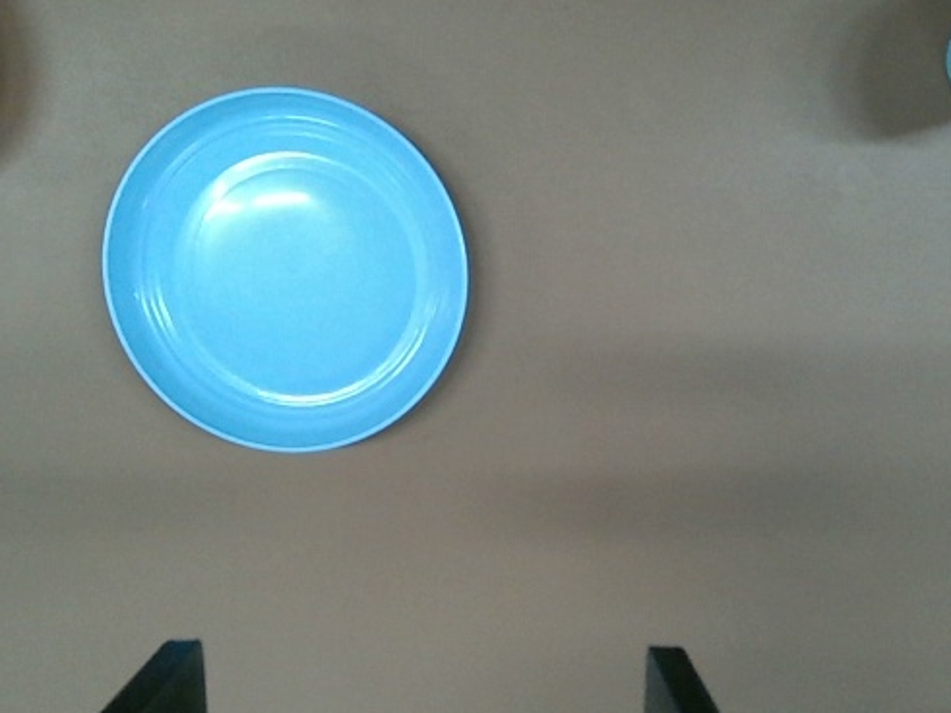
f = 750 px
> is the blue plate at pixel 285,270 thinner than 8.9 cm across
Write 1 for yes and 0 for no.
0
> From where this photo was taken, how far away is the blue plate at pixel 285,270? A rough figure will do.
43 cm
